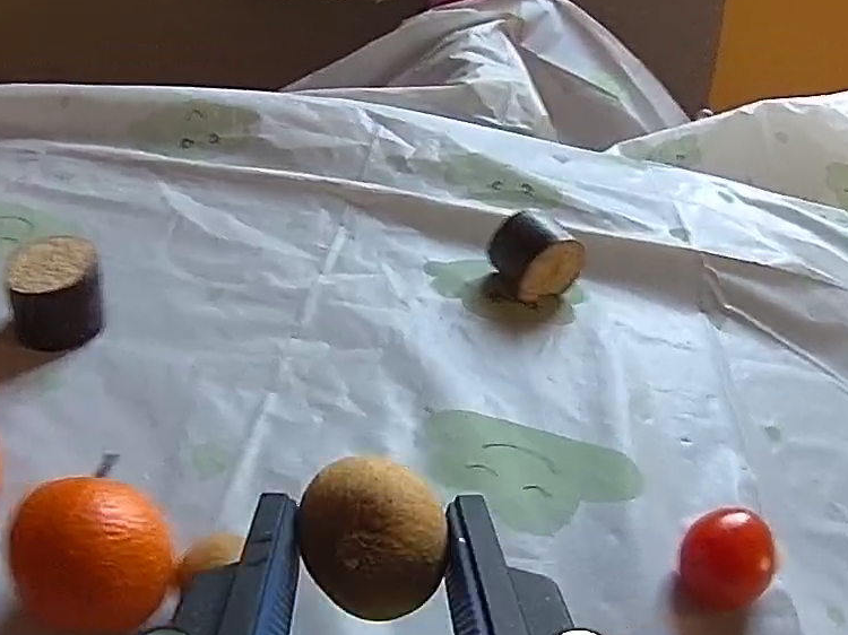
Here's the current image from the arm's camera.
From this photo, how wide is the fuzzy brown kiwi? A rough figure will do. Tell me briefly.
1 inch or so.
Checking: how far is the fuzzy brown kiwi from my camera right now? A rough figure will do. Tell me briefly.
Estimated at 4 inches.
